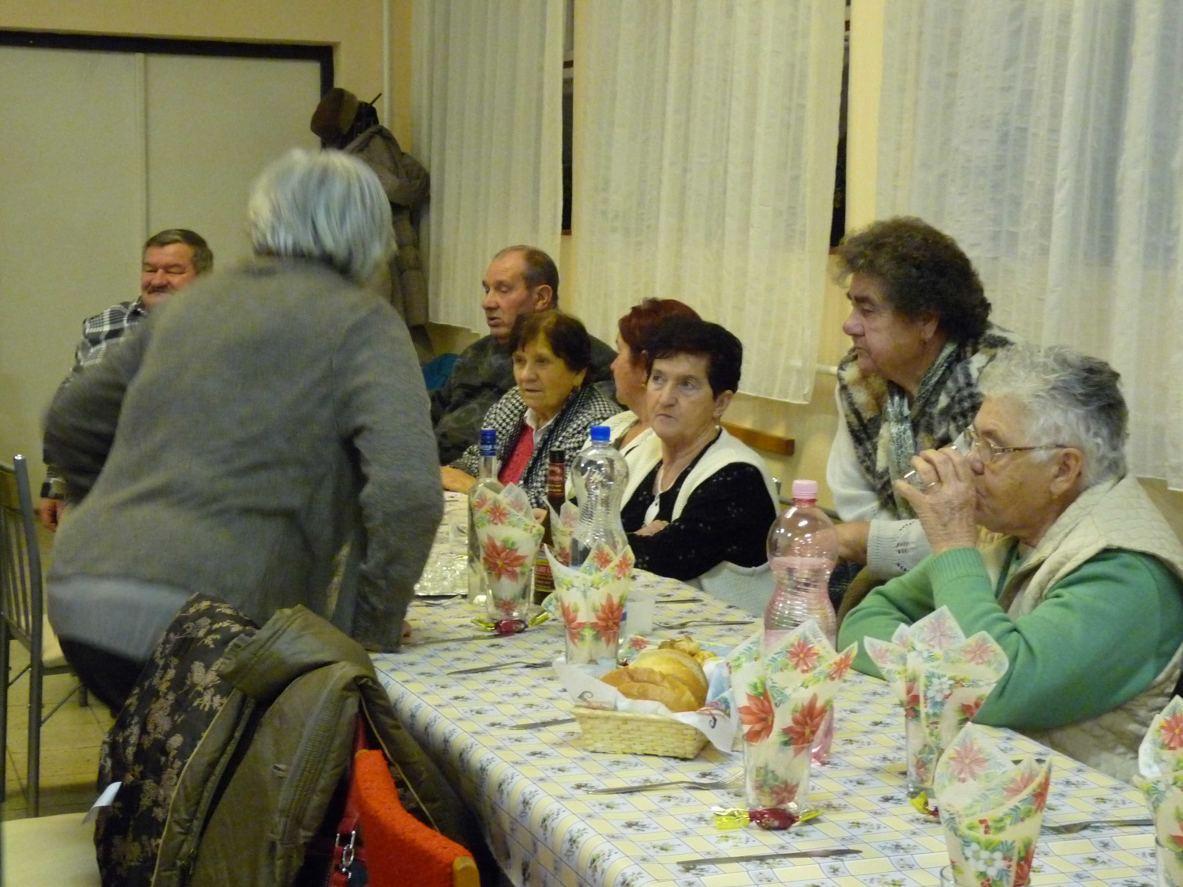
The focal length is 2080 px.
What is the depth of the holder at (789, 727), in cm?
229.6
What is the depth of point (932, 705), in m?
2.311
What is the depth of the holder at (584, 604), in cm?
299.0
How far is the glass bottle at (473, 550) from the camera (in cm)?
348.7
